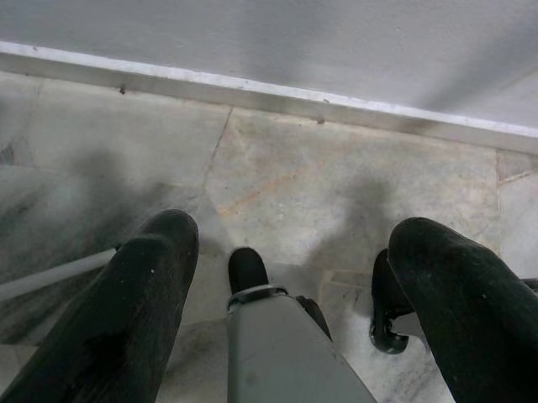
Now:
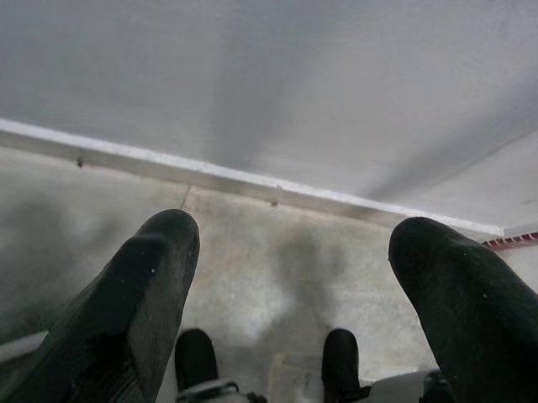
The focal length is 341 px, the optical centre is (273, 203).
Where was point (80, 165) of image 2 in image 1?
[123, 92]
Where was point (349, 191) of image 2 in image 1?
[403, 102]
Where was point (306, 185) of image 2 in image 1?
[355, 97]
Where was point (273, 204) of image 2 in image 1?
[320, 122]
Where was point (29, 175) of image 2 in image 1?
[77, 105]
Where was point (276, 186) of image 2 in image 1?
[322, 101]
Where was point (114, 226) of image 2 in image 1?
[162, 151]
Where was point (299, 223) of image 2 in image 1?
[348, 142]
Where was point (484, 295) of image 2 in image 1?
on the gripper
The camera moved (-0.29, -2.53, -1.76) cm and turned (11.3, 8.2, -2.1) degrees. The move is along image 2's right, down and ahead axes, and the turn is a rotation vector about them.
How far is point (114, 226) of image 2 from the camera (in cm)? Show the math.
Match in image 1: (162, 151)
Lens distortion: small
Without the rotation = (162, 151) rotated by (-11.3, -8.2, 2.1) degrees = (107, 213)
Shift in y = 213 - 226 = -13 px
Pixels from centre = 213 - 203 = 10 px
Depth = (focal length * move down - pixels from centre * move ahead) / shift = (341 * (-2.53) - 10 * (-1.76)) / (-13) = (-862.73 - (-17.6)) / (-13) = -845.13 / (-13) = 65.0 cm
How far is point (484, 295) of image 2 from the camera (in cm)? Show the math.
Match in image 1: it moves with the camera, so can't triangulate
Depth: about 6.5 cm
